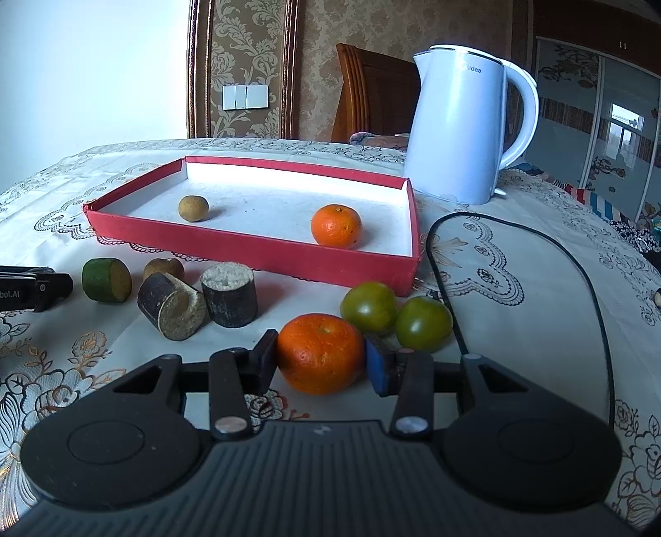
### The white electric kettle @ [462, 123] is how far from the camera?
Estimated at 37.2 cm.

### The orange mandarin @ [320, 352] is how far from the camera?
Estimated at 12.0 cm.

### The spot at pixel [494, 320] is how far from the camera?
Estimated at 20.0 cm.

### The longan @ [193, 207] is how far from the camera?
Estimated at 28.8 cm.

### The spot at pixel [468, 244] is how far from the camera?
Estimated at 29.7 cm.

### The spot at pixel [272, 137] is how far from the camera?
Estimated at 113.2 cm.

